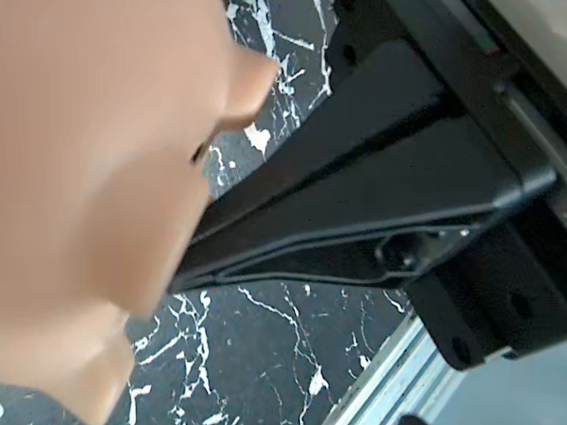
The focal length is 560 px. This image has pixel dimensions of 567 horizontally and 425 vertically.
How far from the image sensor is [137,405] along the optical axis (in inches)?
10.36

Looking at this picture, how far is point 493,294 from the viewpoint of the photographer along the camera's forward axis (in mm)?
168

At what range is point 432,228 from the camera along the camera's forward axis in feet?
0.446

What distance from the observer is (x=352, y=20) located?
16.5 cm

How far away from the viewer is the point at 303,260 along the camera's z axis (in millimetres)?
148

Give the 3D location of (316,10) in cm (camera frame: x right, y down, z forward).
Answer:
(1.5, -9.3, 27.6)

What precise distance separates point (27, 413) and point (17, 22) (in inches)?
7.22

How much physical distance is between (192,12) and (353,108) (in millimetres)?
53

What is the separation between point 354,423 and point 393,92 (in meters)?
0.302

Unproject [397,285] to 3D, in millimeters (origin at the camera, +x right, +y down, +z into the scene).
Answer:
(27, 16, 160)

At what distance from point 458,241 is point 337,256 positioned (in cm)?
2.7

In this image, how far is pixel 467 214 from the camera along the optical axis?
0.135 metres

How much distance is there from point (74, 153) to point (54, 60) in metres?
0.016

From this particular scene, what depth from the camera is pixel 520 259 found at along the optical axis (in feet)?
0.514

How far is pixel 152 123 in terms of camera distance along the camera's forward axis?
9.9 cm

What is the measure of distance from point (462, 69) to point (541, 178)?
0.028m

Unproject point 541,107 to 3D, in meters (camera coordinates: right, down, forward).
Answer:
(0.056, -0.024, 0.144)

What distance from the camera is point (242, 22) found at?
0.802ft
